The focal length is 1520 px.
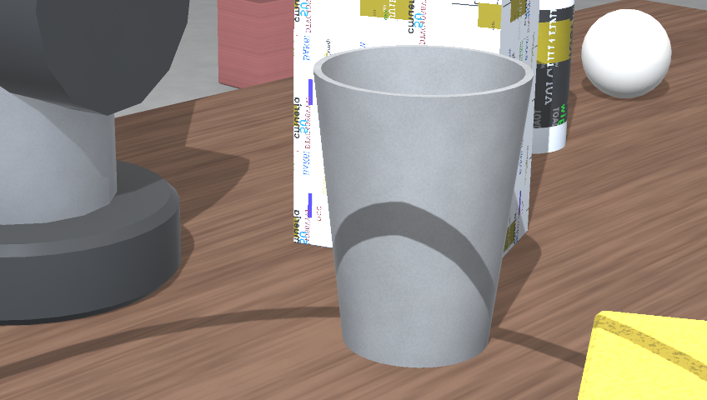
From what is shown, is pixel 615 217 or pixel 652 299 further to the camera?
pixel 615 217

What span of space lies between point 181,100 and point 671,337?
2.85 meters

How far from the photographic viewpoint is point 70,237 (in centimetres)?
61.3

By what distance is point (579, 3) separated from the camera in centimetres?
443.9

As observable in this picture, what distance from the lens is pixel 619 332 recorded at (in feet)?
1.77

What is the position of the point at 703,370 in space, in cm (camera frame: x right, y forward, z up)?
(11.8, 51.0, -5.7)

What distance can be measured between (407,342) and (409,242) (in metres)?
0.04

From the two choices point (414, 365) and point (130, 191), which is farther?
point (130, 191)

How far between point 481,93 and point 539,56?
12.00 inches

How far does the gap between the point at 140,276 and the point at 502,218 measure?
0.522 ft

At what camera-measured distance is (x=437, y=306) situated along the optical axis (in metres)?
0.57

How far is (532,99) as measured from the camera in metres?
0.71

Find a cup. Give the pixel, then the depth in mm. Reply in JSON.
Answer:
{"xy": [419, 193], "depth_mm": 551}

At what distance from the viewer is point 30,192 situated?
624 millimetres

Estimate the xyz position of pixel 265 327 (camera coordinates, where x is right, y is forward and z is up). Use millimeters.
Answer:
(-36, 617, -52)

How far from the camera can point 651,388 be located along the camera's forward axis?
19.52 inches

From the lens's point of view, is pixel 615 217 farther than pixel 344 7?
Yes

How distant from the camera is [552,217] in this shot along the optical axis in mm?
751
